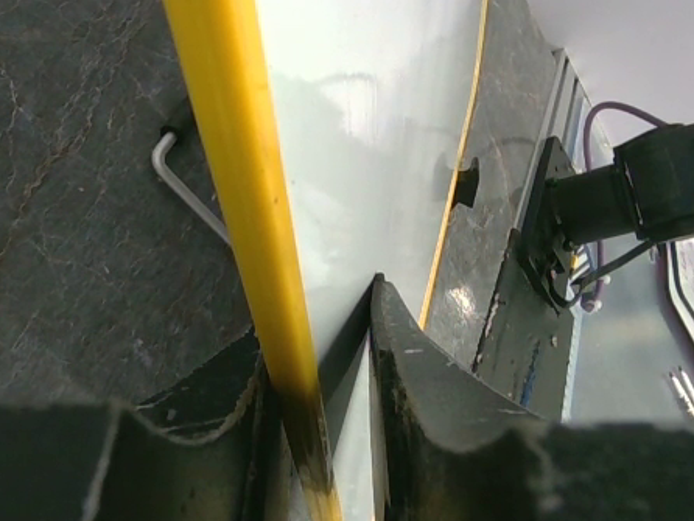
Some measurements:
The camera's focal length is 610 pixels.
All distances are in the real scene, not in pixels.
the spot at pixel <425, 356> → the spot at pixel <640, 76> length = 30.7 inches
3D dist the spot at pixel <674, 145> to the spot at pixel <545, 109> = 8.1 inches
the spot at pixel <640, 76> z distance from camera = 29.4 inches
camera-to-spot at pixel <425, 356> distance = 3.7 inches
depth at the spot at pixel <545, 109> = 25.5 inches
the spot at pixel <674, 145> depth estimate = 18.1 inches
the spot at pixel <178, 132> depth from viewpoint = 9.7 inches
